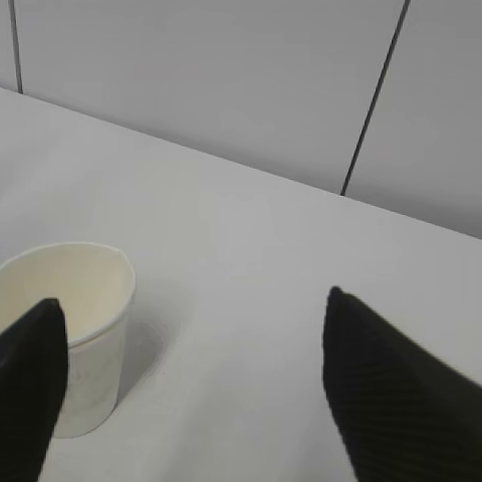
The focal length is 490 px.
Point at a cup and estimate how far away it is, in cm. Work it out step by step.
Location: (90, 276)
Edge pixels: (27, 251), (118, 387)
Span in the image = sqrt((118 - 27)**2 + (387 - 251)**2) = 164 px
Physical span ~ 9.0 cm
Depth = focal length * physical span / span in the image = 490 * 9.0 / 164 = 26.9 cm
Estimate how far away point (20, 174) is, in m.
0.479
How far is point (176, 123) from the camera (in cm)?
55.1
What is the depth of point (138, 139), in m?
0.558
